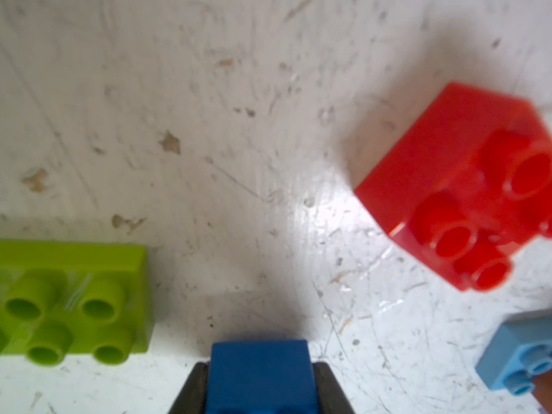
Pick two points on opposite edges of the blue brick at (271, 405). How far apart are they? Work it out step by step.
Real span ≈ 3.0 cm
Endpoints: (206, 405), (317, 405)
Span in pixels = 317 − 206 = 111 px
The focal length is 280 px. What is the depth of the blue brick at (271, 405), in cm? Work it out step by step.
Distance from the camera = focal length × real span / span in pixels = 280 × 3.0 / 111 = 7.6 cm
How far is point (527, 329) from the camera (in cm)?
11.0
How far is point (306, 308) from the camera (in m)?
0.095
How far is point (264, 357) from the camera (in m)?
0.088
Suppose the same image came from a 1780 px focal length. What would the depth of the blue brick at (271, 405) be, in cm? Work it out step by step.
Distance from the camera = focal length × real span / span in pixels = 1780 × 3.0 / 111 = 48.1 cm
